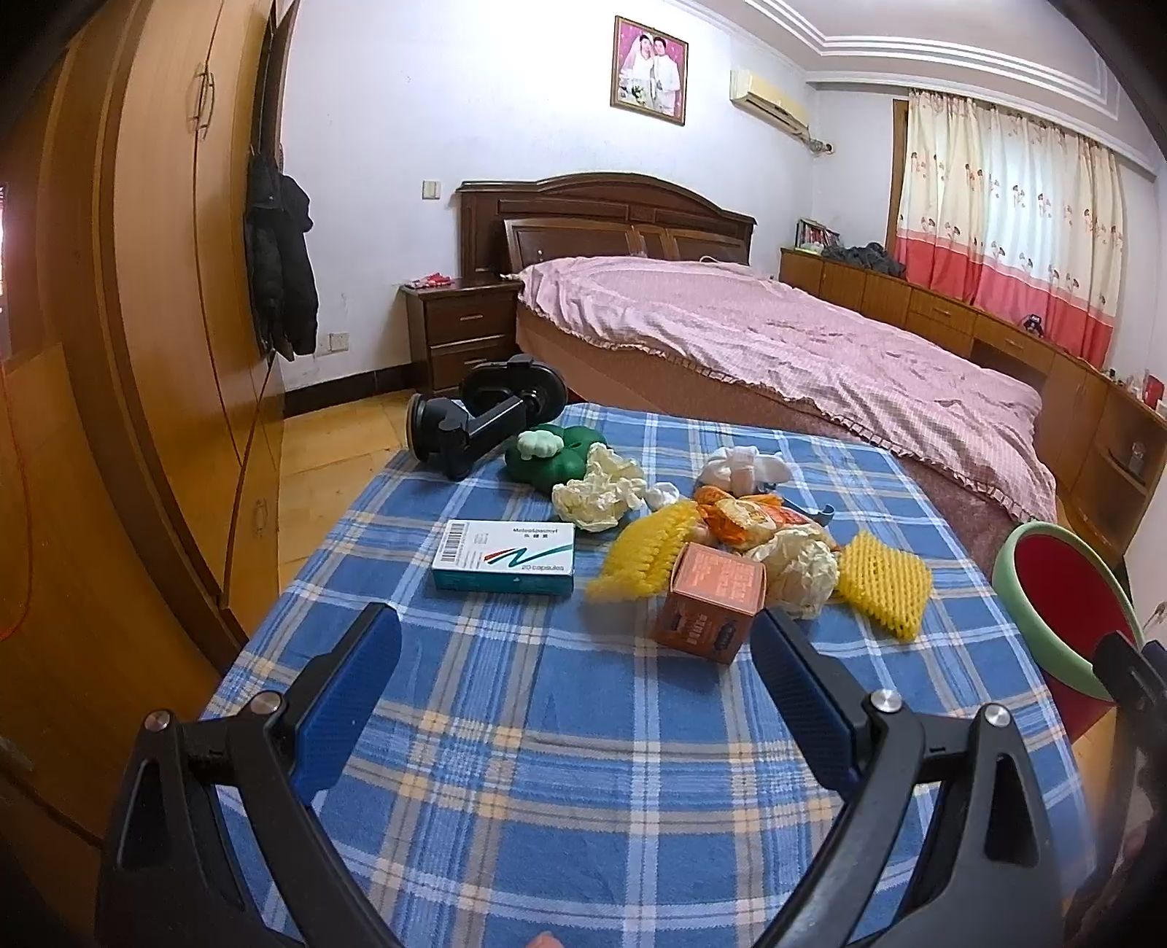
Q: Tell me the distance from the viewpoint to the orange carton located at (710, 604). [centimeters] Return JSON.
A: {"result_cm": 21.4}
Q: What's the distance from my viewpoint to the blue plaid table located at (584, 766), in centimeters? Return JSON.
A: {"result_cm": 17.8}
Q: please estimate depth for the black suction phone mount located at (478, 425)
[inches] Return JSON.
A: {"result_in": 14.9}
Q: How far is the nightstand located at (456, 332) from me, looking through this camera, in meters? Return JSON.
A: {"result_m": 1.717}
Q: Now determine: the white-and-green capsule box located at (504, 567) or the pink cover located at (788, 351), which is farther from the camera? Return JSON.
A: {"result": "pink cover"}
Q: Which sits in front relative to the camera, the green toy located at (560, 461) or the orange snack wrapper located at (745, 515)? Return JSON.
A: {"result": "orange snack wrapper"}
